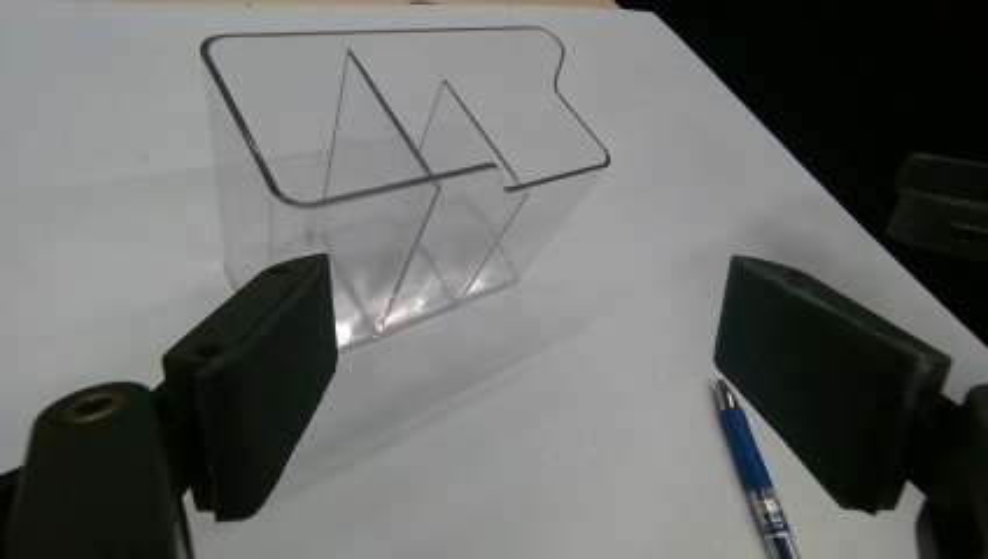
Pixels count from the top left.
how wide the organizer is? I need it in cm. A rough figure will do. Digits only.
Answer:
14
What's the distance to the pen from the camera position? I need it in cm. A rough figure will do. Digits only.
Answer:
23
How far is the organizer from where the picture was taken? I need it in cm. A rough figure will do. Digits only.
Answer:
18
